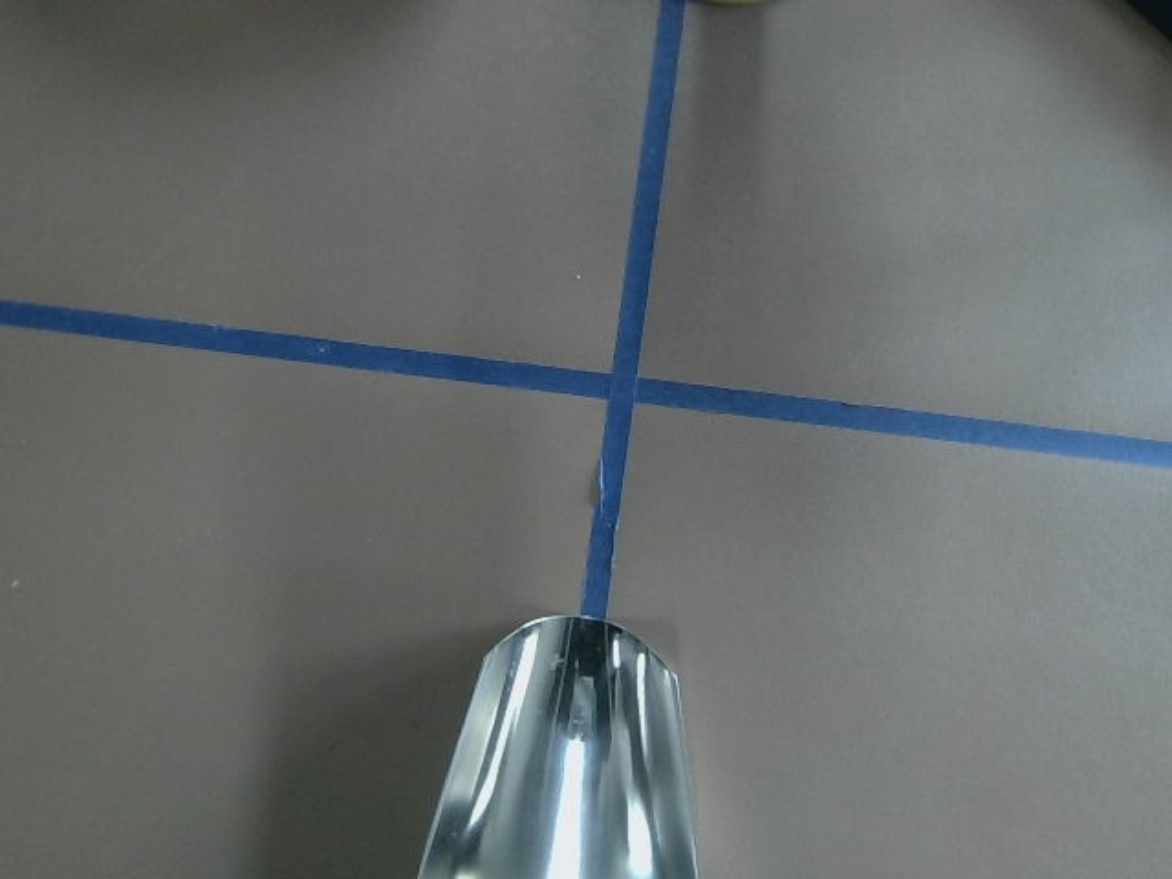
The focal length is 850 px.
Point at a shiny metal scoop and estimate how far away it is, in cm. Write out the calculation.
Location: (568, 786)
Endpoints: (456, 748), (683, 748)
Span in the image = 683 - 456 = 227 px
Real span ≈ 8.2 cm
Depth = focal length * real span / span in the image = 850 * 8.2 / 227 = 30.7 cm
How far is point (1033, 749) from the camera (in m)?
0.323
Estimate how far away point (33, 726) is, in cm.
32.6
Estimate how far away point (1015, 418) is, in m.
0.329
